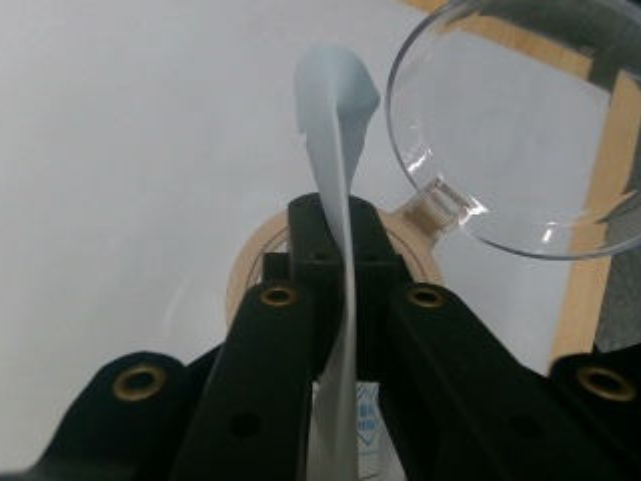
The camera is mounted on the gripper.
In the real scene, the spot at (x=211, y=123) and the spot at (x=177, y=243) are separated by 7.9 centimetres, point to point.
The spot at (x=177, y=243) is at a depth of 24.5 centimetres.
The spot at (x=267, y=289) sits 8.0 centimetres from the camera.
For the spot at (x=399, y=133) versus the spot at (x=379, y=203), closer to the camera is the spot at (x=399, y=133).
The straight-line distance between the spot at (x=77, y=199) and the spot at (x=267, y=289) is 21.1 centimetres.
The depth of the spot at (x=77, y=199) is 24.3 centimetres.
